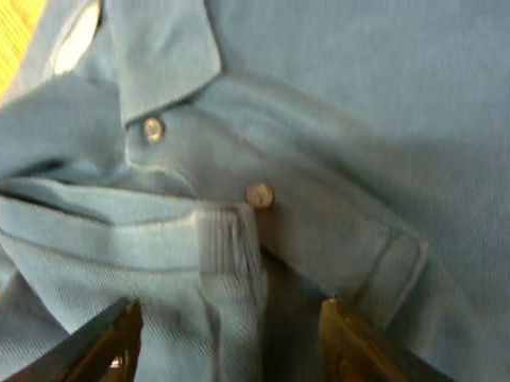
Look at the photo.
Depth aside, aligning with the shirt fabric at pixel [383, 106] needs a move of 63 mm to the right and 44 mm up.
